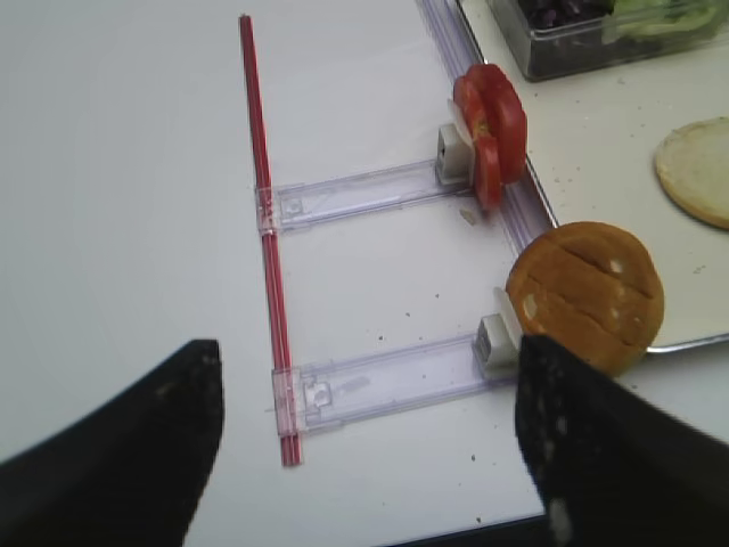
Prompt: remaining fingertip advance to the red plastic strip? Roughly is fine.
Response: 234 mm

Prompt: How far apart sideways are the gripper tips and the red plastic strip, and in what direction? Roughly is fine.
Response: 59 mm left

